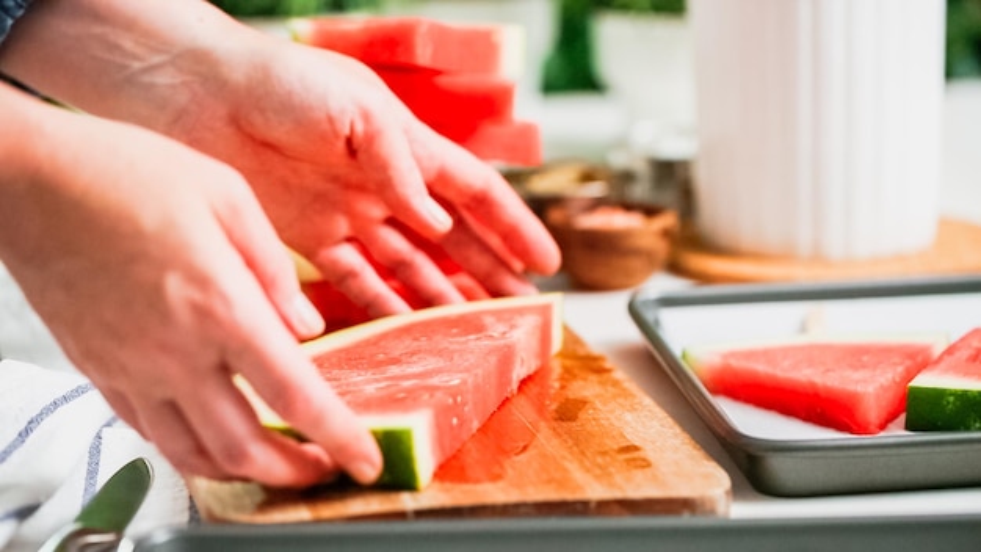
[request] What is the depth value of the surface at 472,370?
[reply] roughly 80.5 cm
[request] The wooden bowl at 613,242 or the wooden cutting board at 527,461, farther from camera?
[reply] the wooden bowl
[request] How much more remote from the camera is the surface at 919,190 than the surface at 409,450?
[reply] roughly 33.2 cm
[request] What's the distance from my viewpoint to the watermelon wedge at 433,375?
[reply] roughly 80.6 cm
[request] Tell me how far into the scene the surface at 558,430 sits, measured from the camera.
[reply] roughly 79.9 cm
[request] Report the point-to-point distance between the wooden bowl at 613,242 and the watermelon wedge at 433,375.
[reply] roughly 26.0 cm
